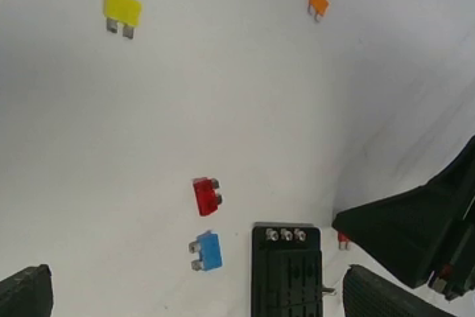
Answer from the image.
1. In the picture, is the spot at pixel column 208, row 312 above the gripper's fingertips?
No.
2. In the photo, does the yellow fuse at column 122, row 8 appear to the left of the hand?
Yes.
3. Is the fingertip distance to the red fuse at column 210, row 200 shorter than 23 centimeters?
Yes.
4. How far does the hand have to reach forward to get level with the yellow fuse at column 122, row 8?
6.0 inches.
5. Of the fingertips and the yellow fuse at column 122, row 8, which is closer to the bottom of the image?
The fingertips.
